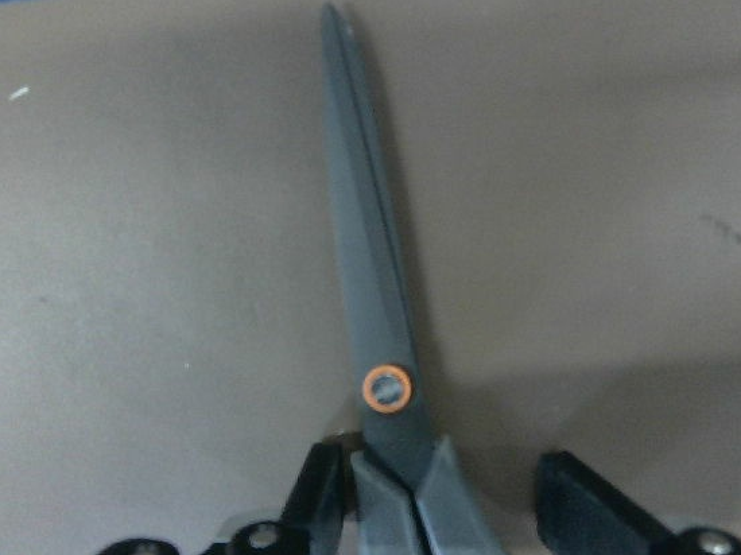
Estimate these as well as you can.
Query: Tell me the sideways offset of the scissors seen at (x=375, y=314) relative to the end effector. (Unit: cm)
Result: Left 1.6 centimeters
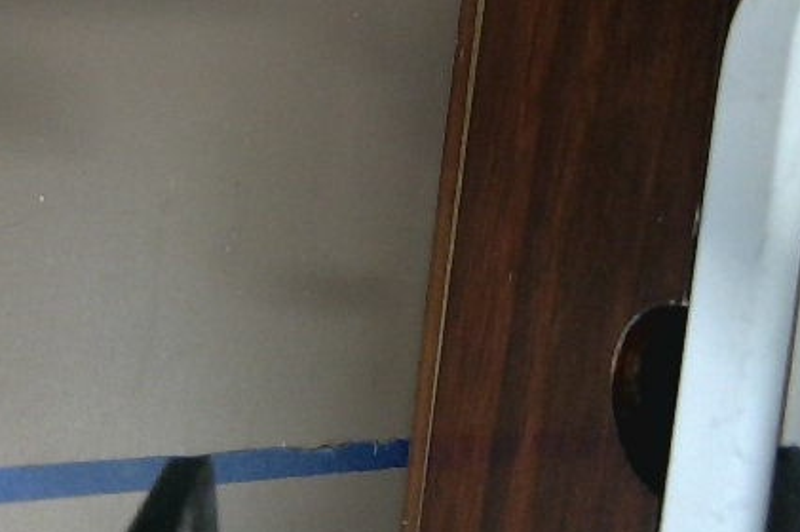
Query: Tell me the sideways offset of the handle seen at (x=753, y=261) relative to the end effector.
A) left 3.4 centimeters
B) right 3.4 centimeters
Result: B) right 3.4 centimeters
